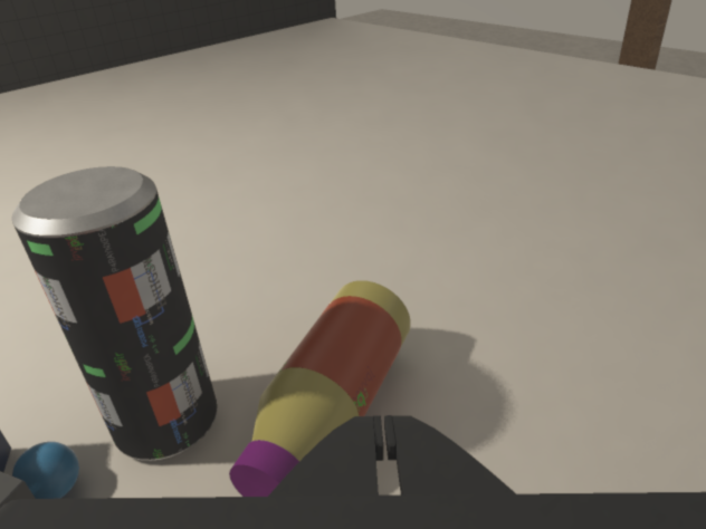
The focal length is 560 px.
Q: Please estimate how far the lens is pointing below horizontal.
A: roughly 34°
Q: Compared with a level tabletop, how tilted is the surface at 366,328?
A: roughly 31°
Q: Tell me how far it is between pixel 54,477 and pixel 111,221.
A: roughly 4.9in
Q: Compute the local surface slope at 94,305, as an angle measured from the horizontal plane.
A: roughly 90°
